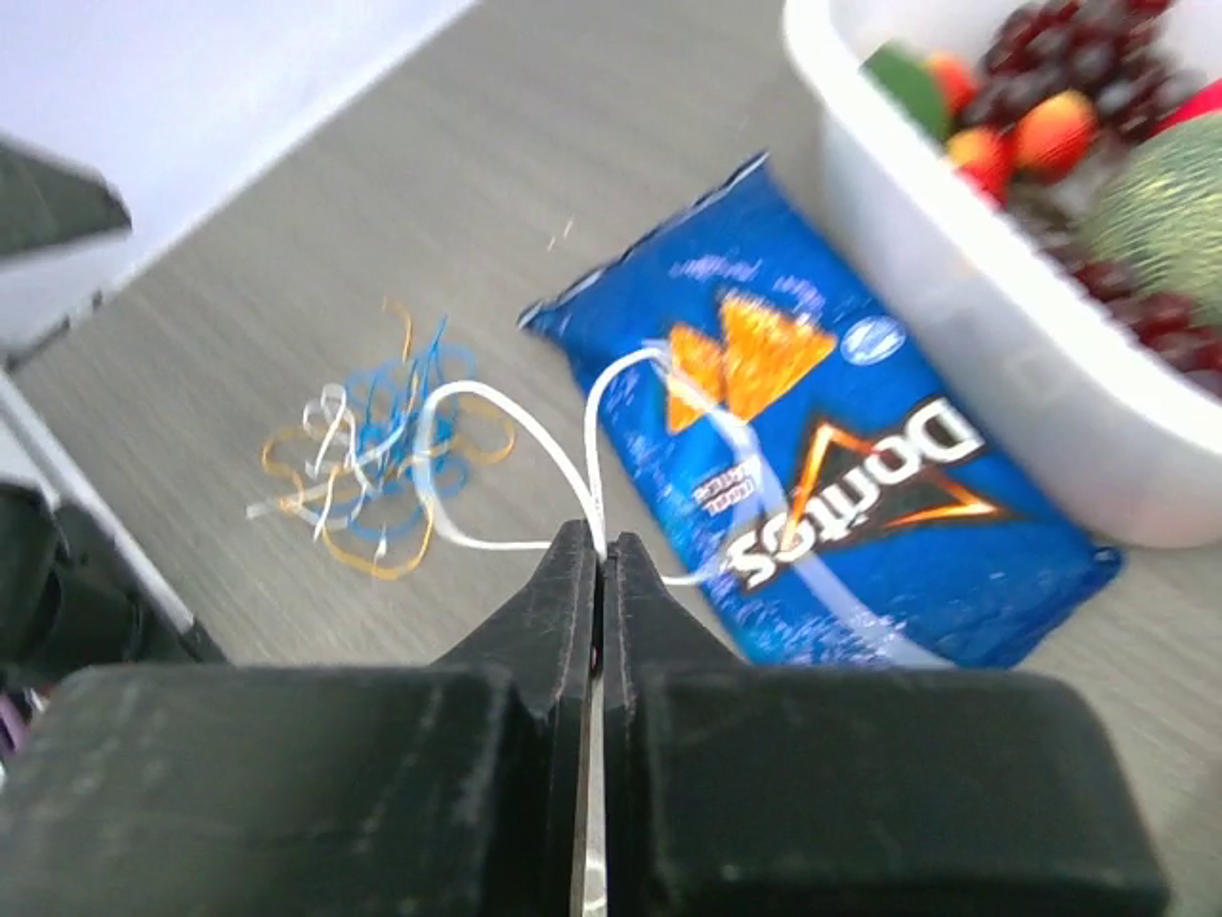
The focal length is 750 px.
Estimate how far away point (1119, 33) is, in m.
0.40
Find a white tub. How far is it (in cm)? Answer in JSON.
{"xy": [1114, 434], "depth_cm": 28.2}
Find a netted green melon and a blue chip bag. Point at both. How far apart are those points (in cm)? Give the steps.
Netted green melon: pixel (1156, 218), depth ≈ 31.8 cm
Blue chip bag: pixel (919, 553), depth ≈ 33.6 cm
Difference in the image plane ≈ 17.4 cm
Depth difference = 33.6 - 31.8 = 1.8 cm
Total distance = √(difference in the image plane² + depth difference²) = √(17.4² + 1.8²) = 17.5 cm
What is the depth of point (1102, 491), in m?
0.32
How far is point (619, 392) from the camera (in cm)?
40.6
